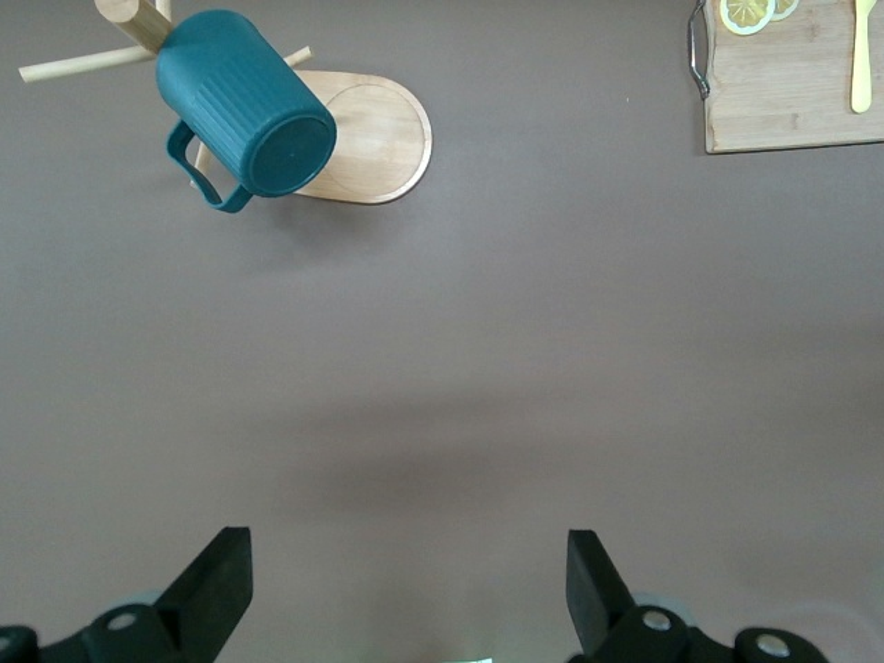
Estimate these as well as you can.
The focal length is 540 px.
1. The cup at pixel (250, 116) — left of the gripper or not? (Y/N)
Y
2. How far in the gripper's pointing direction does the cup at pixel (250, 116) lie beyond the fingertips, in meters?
0.178 m
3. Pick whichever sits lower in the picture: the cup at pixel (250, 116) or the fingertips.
the fingertips
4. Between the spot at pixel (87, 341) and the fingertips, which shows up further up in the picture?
the spot at pixel (87, 341)
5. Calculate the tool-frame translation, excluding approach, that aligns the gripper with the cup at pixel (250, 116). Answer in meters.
0.110 m to the left, 0.182 m up
